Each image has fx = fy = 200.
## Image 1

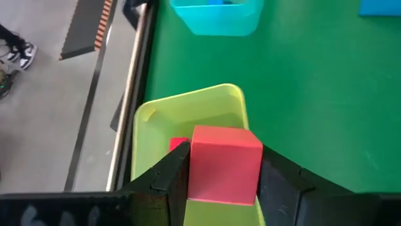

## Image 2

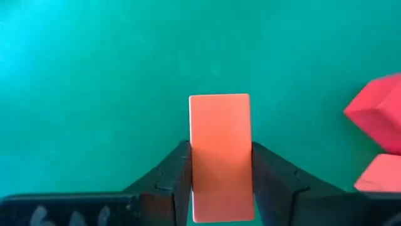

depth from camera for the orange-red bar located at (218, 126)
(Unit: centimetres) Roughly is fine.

10

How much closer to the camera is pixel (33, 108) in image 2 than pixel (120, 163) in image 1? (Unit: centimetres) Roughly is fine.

15

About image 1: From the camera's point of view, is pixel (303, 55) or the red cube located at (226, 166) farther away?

pixel (303, 55)

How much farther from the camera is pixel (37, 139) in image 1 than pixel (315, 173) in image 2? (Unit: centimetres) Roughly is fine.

152

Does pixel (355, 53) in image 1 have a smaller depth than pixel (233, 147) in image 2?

no

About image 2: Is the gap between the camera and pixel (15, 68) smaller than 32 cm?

yes

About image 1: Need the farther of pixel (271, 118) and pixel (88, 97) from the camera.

pixel (88, 97)

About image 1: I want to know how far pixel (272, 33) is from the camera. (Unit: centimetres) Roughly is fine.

30

